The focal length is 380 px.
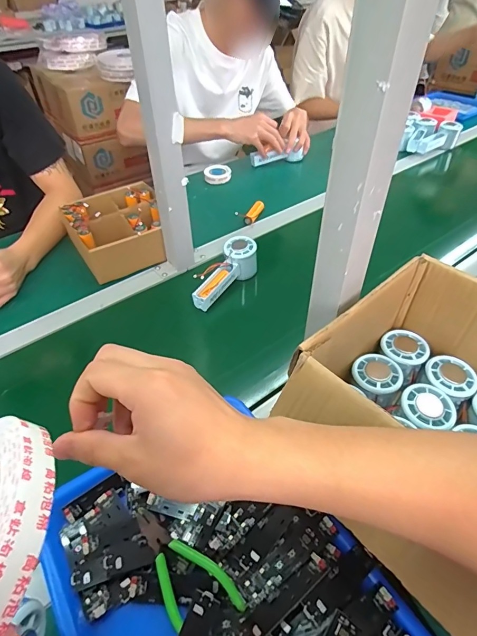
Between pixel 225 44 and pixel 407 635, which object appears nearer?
pixel 407 635

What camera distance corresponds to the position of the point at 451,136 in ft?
3.588

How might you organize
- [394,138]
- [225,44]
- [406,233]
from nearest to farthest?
[394,138] < [225,44] < [406,233]

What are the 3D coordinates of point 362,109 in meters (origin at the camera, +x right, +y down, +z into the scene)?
(0.090, -0.151, 0.277)

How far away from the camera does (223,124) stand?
1016 millimetres

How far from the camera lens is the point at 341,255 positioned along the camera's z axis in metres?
0.360

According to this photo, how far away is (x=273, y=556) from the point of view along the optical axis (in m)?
0.355

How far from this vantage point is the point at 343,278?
0.373 m

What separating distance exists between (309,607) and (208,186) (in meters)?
0.887

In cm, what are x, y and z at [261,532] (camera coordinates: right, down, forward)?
(2.2, 20.4, 36.5)

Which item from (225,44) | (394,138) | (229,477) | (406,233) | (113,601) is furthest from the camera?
(406,233)

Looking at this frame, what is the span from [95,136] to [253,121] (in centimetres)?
66.9

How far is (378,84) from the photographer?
25.8 cm

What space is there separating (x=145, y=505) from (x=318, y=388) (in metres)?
0.225

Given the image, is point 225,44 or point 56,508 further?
point 225,44

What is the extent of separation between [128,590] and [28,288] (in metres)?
0.539

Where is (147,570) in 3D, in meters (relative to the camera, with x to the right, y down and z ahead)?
(-0.086, 0.240, 0.363)

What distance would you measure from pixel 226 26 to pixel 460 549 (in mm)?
1239

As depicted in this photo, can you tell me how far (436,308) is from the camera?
0.460 meters

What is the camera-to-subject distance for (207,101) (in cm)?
115.3

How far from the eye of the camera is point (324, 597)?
1.078 ft

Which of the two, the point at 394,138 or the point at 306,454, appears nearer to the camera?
the point at 306,454

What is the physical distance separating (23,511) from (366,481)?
16.7 cm
